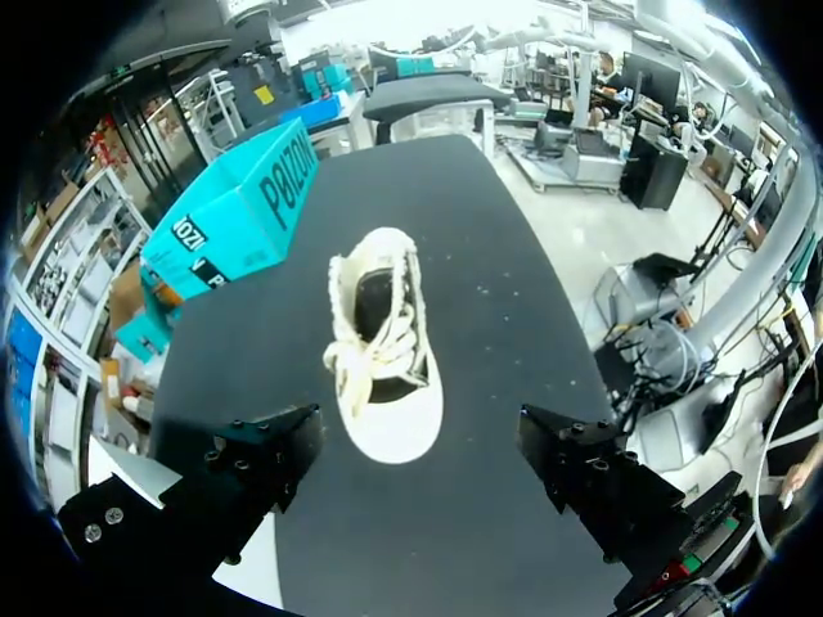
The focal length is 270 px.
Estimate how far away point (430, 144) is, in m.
0.587
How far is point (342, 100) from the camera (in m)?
1.200
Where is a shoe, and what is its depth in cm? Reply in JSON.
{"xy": [386, 348], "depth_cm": 20.6}
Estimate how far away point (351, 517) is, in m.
0.202
